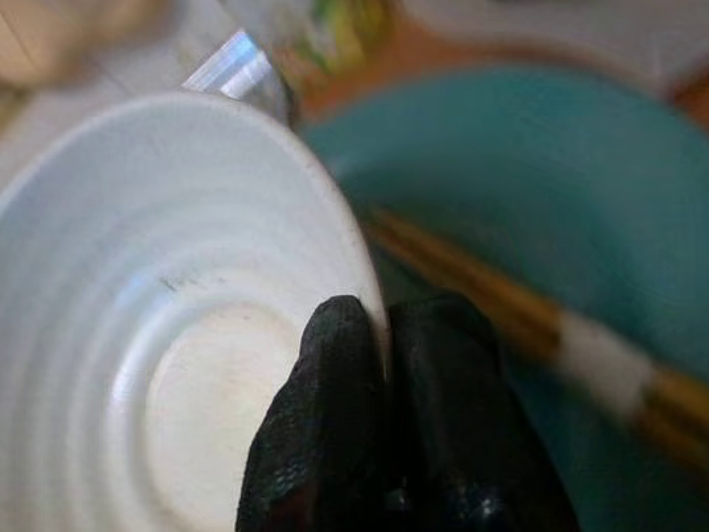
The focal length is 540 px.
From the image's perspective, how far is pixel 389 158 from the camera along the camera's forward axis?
209 mm

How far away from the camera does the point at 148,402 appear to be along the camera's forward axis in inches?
6.85

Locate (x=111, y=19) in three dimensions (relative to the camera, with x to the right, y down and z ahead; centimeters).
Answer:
(-19.4, -19.7, 41.1)

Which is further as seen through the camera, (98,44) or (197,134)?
(98,44)

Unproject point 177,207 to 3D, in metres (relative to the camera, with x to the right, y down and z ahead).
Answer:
(-0.055, -0.018, 0.163)

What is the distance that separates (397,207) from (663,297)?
0.328 feet

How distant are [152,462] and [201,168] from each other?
94 millimetres

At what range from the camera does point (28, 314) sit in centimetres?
17.4

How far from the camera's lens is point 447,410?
0.063 meters

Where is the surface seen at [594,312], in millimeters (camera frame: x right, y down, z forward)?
(63, 12, 141)

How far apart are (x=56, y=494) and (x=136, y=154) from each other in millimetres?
110

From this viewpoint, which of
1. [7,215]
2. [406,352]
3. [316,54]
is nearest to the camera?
[406,352]

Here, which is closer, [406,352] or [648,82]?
[406,352]

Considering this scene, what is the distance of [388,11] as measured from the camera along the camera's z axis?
35.5cm

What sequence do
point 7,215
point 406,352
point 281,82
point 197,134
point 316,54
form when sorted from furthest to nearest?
point 281,82 → point 316,54 → point 7,215 → point 197,134 → point 406,352

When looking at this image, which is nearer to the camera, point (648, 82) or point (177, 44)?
point (648, 82)

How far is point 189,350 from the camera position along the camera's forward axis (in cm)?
17.1

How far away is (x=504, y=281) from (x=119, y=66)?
16.68 inches

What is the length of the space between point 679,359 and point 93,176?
164 mm

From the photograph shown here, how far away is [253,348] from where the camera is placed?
15.6 centimetres

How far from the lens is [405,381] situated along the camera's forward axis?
71 mm

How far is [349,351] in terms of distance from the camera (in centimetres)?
7.3

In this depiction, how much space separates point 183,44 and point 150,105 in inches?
14.01
